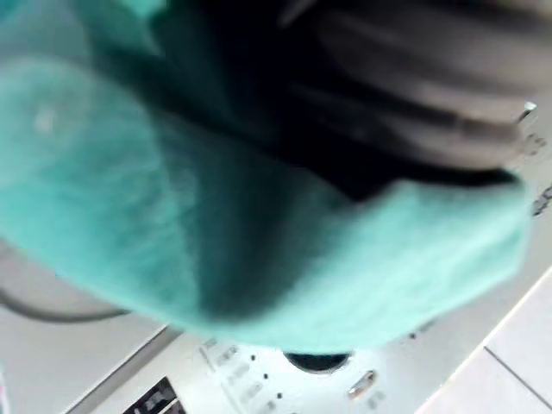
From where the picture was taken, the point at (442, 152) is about 2.4 in away.
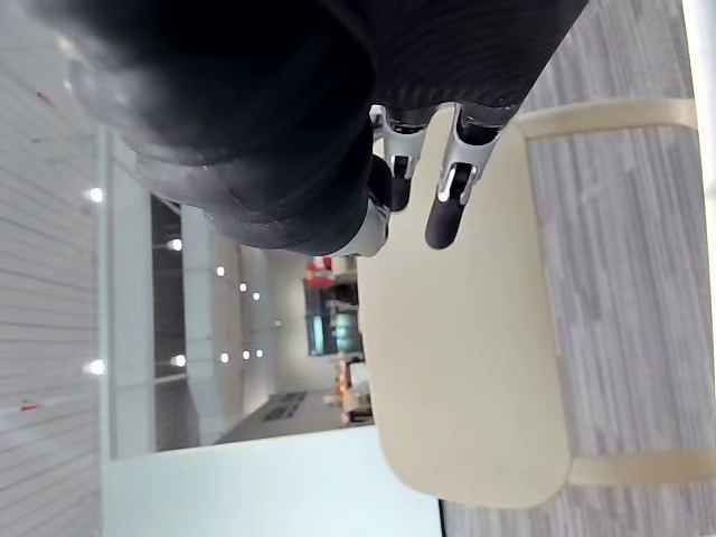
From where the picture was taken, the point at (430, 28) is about 2.5 in away.
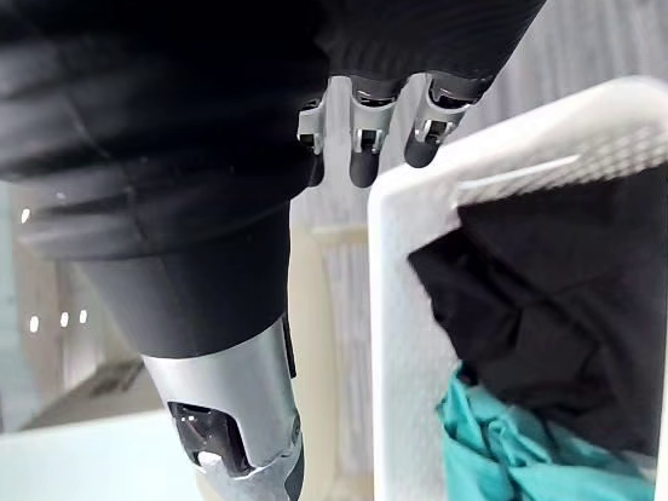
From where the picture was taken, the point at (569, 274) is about 9.9 in away.
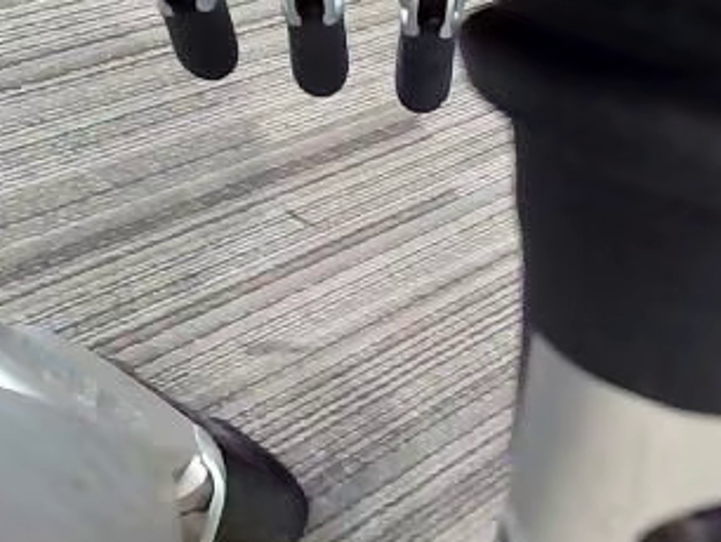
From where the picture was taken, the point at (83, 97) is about 20.2 in away.
